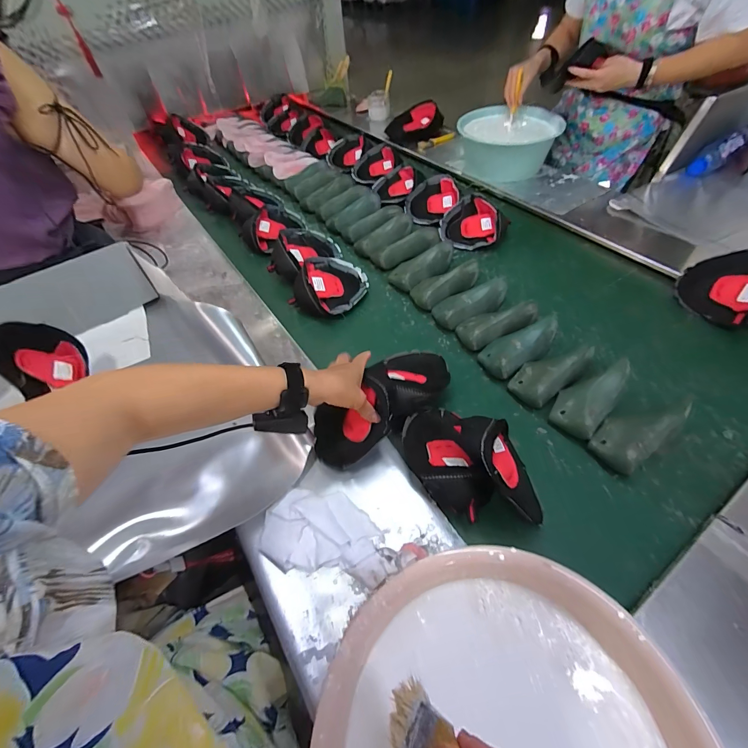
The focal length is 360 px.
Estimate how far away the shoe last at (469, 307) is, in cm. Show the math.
Opposite edges: (434, 320), (507, 286)
True size ≈ 17.6 cm
Apparent size = sqrt((507 - 434)^2 + (320 - 286)^2) = 81 px
Distance from the camera = focal length * true size / apparent size = 360 * 17.6 / 81 = 78.2 cm
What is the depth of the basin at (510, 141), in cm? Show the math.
Opposite edges: (456, 128), (565, 128)
True size ≈ 36.5 cm
Apparent size = 565 - 456 = 109 px
Distance from the camera = focal length * true size / apparent size = 360 * 36.5 / 109 = 120.6 cm
